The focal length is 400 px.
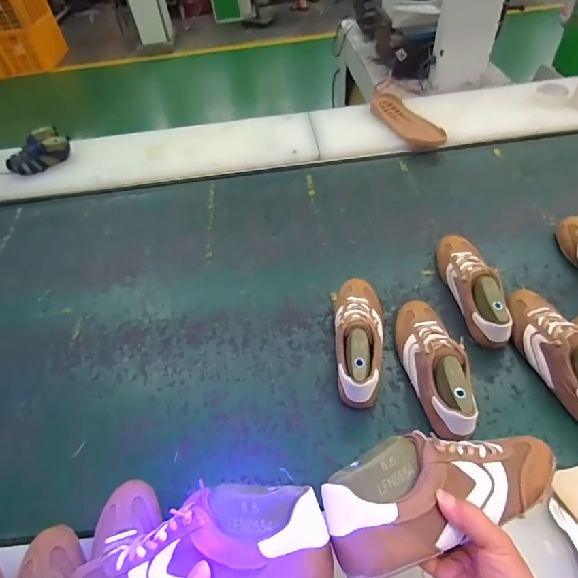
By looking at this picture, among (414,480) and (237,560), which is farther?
(414,480)

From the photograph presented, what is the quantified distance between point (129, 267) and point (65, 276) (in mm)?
160

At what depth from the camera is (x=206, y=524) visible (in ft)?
1.203

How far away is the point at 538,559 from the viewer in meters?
0.501

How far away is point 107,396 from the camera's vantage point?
73.1 cm

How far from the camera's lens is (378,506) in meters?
0.368

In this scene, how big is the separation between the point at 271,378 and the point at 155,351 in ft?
0.788

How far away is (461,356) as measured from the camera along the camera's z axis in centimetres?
64.8

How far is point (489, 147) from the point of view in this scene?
1.131 meters

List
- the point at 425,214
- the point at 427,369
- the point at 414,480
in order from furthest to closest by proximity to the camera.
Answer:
1. the point at 425,214
2. the point at 427,369
3. the point at 414,480

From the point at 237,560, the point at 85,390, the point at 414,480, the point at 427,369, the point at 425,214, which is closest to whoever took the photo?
the point at 237,560

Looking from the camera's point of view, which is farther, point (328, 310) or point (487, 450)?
point (328, 310)

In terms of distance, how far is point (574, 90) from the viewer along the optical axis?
1.165 meters

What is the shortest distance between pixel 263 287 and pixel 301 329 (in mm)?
132

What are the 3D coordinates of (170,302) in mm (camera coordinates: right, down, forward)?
(-253, 28, 855)

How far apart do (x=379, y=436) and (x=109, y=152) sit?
108.2 cm

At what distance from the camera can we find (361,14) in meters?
1.583

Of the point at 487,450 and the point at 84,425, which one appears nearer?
the point at 487,450

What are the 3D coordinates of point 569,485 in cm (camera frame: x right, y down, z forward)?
(35.7, 25.0, 52.7)

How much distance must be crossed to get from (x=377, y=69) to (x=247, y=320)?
3.931 feet

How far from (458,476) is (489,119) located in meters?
1.177

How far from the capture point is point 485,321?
721mm

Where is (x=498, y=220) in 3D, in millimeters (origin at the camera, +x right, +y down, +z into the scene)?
(500, -164, 968)
